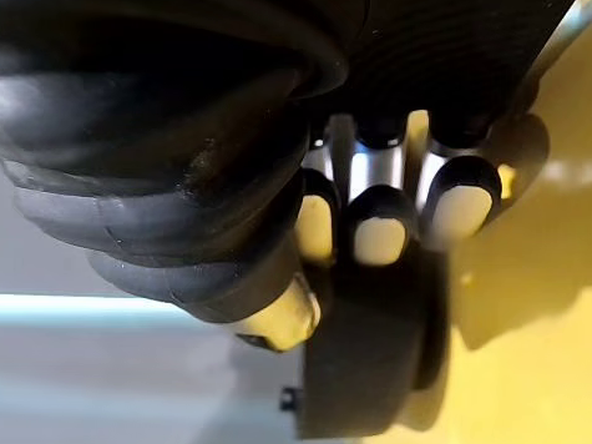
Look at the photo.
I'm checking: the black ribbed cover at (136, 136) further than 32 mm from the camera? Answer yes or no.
Yes.
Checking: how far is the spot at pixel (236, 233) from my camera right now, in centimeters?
7.3 cm.
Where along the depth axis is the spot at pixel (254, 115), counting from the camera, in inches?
2.5 in.
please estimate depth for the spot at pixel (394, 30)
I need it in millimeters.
78 mm.
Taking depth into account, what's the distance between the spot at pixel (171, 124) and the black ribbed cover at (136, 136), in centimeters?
0.5 cm.
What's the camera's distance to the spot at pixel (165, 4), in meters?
0.048 m.
